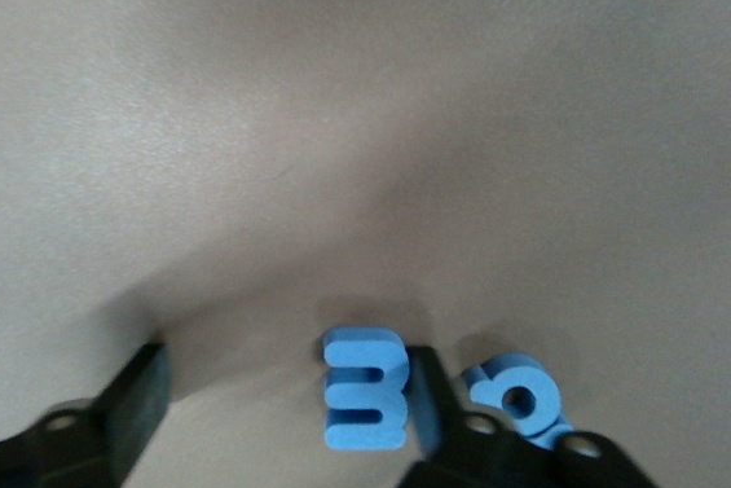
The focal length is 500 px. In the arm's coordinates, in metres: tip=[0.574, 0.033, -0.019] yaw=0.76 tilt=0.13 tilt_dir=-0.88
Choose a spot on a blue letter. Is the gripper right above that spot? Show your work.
Blue letter: at (362, 403)
Spot straight below the gripper: (289, 377)
Error right in the picture ≈ 0.023 m
Error up in the picture ≈ 0.003 m
Picture right, in the arm's axes = (cos(yaw), sin(yaw)) = (cos(0.76), sin(0.76)) = (0.725, 0.689)
Picture up, in the arm's axes = (-sin(yaw), cos(yaw)) = (-0.689, 0.725)
Move = error right × picture right + error up × picture up = 0.023 × (0.725, 0.689) + 0.003 × (-0.689, 0.725) = (0.015, 0.018) m
New position = tip + move = (0.574, 0.033) + (0.015, 0.018) = (0.589, 0.051) m
Distance to move = √(0.015² + 0.018²) = 0.023 m
Lined up (within 0.02 m)? 0.023 ≥ 0.02, so no
